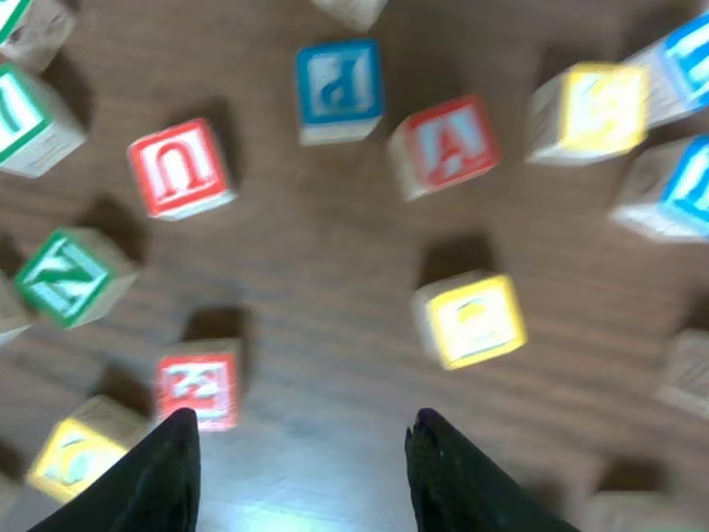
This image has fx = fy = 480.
to avoid bumping into the red-framed cube located at [176, 161], should the gripper go left or right?
Options: right | left
Answer: right
Looking at this photo, which direction (right or left) should the gripper shift to avoid the yellow block located at [476, 319]?
Options: left | right
Answer: left
Determine whether a 0.055 m forward translation of the gripper moves the fingertips beyond the point level with the yellow block located at [476, 319].
Options: No | Yes
Answer: No
